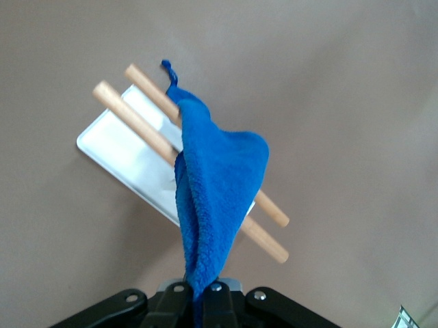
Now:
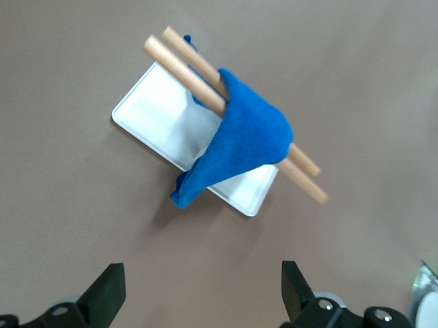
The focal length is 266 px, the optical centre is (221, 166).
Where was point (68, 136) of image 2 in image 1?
[27, 161]
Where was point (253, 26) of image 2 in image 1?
[247, 49]
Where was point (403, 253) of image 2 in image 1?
[382, 297]
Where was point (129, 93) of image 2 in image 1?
[99, 118]
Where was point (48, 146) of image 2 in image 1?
[3, 171]
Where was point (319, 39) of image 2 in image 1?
[319, 66]
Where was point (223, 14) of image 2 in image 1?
[214, 35]
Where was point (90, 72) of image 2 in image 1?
[59, 93]
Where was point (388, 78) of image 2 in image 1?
[391, 110]
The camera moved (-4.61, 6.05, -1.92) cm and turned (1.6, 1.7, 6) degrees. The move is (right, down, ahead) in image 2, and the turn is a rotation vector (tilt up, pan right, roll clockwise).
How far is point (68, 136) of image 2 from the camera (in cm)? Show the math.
Same point in image 1: (27, 161)
Lens distortion: small
With the camera's turn undone = (27, 161) rotated by (-1.6, -1.7, -6) degrees = (15, 190)
Parallax in y = 190 − 136 = 54 px
Pixels from centre = 190 − 166 = 24 px
Depth = (focal length × move down − pixels from centre × move ahead) ÷ parallax = (266 × 6.05 − 24 × (-1.92)) ÷ 54 = (1609.3 − (-46.08)) ÷ 54 = 1655.38 ÷ 54 = 30.7 cm
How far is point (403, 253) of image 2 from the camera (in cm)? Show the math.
Same point in image 1: (382, 297)
Lens distortion: small
With the camera's turn undone = (382, 297) rotated by (-1.6, -1.7, -6) degrees = (386, 287)
Parallax in y = 287 − 253 = 34 px
Pixels from centre = 287 − 166 = 121 px
Depth = (focal length × move down − pixels from centre × move ahead) ÷ parallax = (266 × 6.05 − 121 × (-1.92)) ÷ 34 = (1609.3 − (-232.32)) ÷ 34 = 1841.62 ÷ 34 = 54.2 cm
